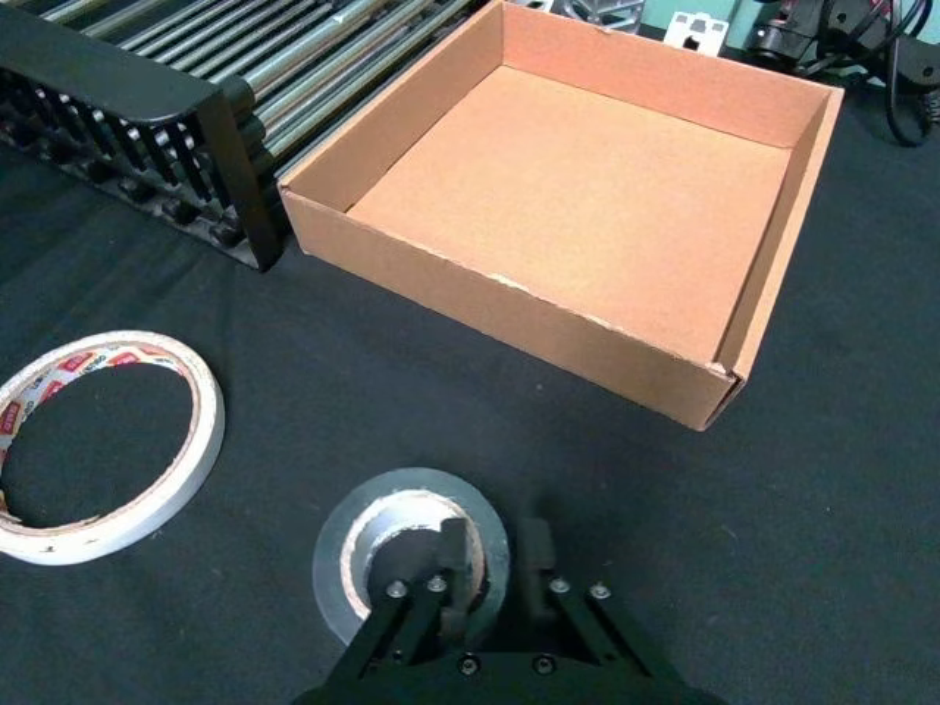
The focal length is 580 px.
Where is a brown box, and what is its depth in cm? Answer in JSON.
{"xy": [507, 316], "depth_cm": 23.2}
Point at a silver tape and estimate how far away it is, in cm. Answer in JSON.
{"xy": [342, 547], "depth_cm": 19.0}
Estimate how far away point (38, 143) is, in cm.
32.1
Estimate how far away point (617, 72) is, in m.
0.338
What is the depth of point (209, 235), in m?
0.281
